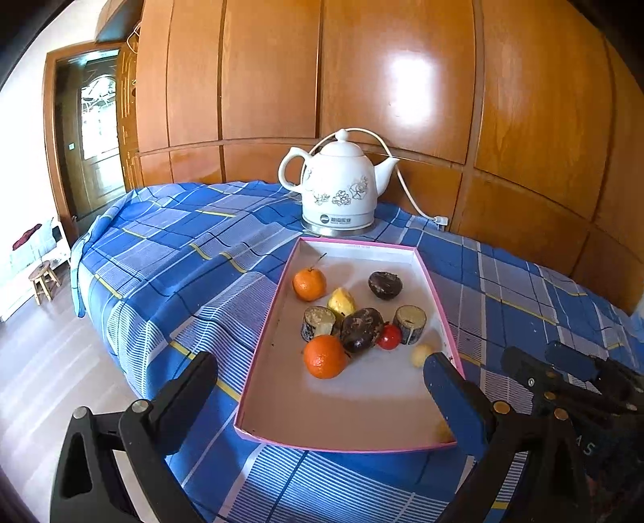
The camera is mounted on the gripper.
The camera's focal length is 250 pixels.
### Find the distance between the red tomato at <389, 337> and the camera.
Options: 9.2 in | 0.9 in | 2.0 in | 4.3 in
9.2 in

### Give me the range from the camera to the white floral kettle at <340, 189>.
Options: 16.1 in | 3.7 in | 7.7 in
16.1 in

### distance from camera to the yellow fruit at <342, 301>?
Options: 10.4 in | 1.9 in | 3.4 in | 5.9 in
10.4 in

### What's the range from the camera to point <226, 375>?
Options: 2.0 in | 5.2 in | 3.3 in | 8.4 in
8.4 in

### In this picture, how far from the camera is the shallow pink-rimmed tray at <258, 362>?
Options: 4.2 in | 8.1 in | 1.1 in | 2.2 in
8.1 in

### At what distance from the camera does point <160, 338> appear?
Options: 13.9 in | 9.1 in
9.1 in

### Checking: how far is the wooden panel wall at <403, 81> from my camera right now?
Options: 10.7 in | 15.7 in
15.7 in

### Measure the shallow pink-rimmed tray at <258, 362> to the wooden panel wall at <403, 81>, straight line.
Options: 33.9 in | 23.9 in | 48.0 in | 16.9 in
23.9 in

